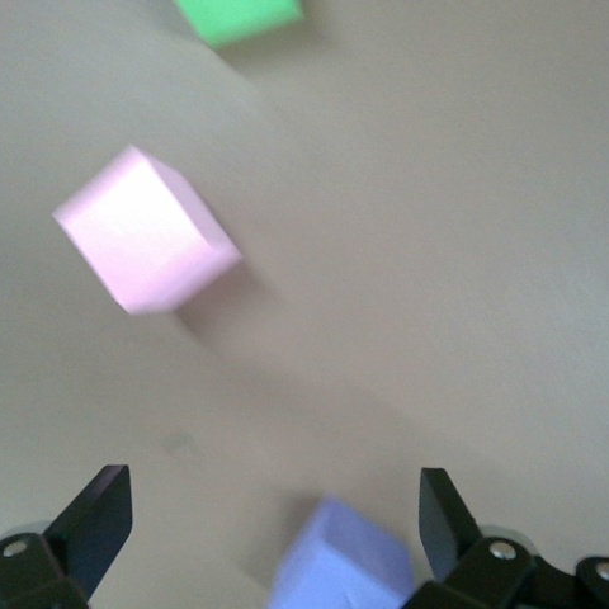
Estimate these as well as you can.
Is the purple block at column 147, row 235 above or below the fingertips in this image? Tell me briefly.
In the image, the purple block at column 147, row 235 is above the fingertips.
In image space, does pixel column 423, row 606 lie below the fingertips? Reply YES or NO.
YES.
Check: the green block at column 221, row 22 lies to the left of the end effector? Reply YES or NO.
YES
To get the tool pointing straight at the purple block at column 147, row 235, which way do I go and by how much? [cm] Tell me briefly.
You'd go 7.2 cm to the left and 9.3 cm up.
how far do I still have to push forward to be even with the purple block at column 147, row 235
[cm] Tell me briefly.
Approximately 10.0 cm.
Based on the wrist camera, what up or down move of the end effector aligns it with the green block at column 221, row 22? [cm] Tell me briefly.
Around 22.4 cm up, I think.
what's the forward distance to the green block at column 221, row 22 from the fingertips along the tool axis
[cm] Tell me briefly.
Close to 15.1 cm.
